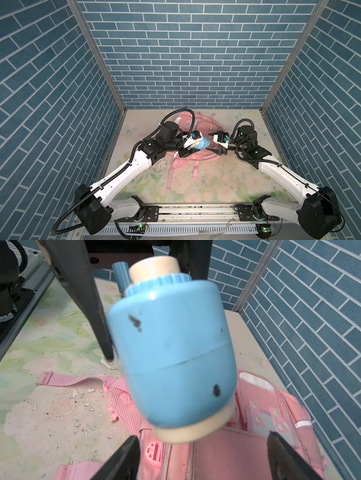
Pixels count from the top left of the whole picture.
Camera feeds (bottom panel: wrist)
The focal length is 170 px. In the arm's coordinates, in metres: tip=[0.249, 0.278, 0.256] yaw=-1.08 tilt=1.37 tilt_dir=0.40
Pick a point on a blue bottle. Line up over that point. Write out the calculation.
Blue bottle: at (171, 353)
Going straight down, the gripper lands at: (199, 442)
Gap right in the image ≈ -0.031 m
Gap up in the image ≈ 0.008 m
Image right, in the arm's axes = (cos(yaw), sin(yaw)) = (cos(-1.08), sin(-1.08)) = (0.471, -0.882)
Image up, in the arm's axes = (-sin(yaw), cos(yaw)) = (0.882, 0.471)
Move = gap right × image right + gap up × image up = -0.031 × (0.471, -0.882) + 0.008 × (0.882, 0.471) = (-0.008, 0.031) m
Target = tip + move = (0.249, 0.278) + (-0.008, 0.031) = (0.241, 0.309) m
Length of the move = √((-0.008)² + 0.031²) = 0.032 m
Lined up before moving (within 0.02 m)? 0.032 ≥ 0.02, so no
